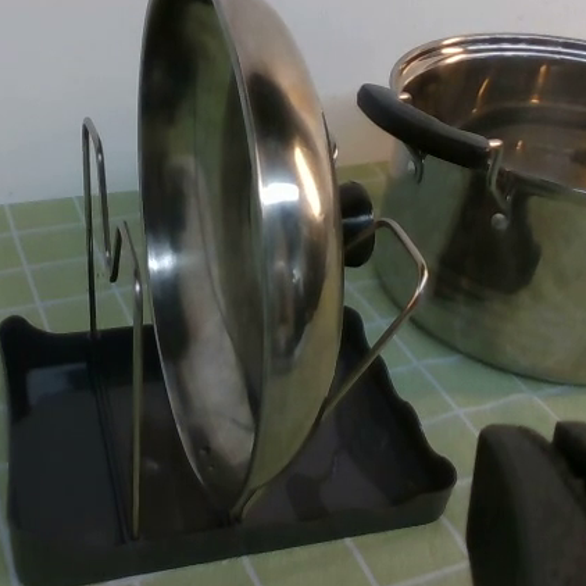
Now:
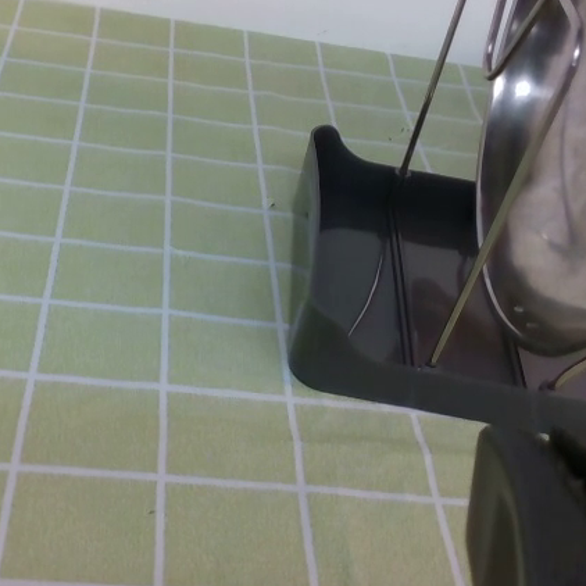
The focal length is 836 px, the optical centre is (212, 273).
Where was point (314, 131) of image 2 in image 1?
[0, 326]
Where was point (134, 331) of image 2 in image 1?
out of view
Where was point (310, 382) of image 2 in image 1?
[38, 585]
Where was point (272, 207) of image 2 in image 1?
out of view
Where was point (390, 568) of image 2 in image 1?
out of view
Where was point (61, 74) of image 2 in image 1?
out of view
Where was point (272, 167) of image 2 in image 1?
out of view
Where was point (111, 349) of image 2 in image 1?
out of view
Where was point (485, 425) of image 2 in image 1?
[200, 566]
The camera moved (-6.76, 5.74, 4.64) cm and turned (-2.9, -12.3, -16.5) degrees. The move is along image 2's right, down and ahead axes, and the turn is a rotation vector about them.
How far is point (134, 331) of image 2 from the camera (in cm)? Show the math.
In image 1: out of view, so can't triangulate
Depth ≈ 34.0 cm
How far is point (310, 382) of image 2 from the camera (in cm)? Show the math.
In image 1: (38, 585)
Lens distortion: small
Corrected for the turn = (38, 585) rotated by (2.9, 12.3, 16.5) degrees = (148, 495)
Disparity in x = 148 − 310 = -162 px
Pixels from centre = 148 − 212 = -64 px
Depth = (focal length × move right − pixels from centre × move ahead) ÷ disparity = (836 × (-6.76) − (-64) × 4.64) ÷ (-162) = (-5651.36 − (-296.96)) ÷ (-162) = -5354.4 ÷ (-162) = 33.1 cm
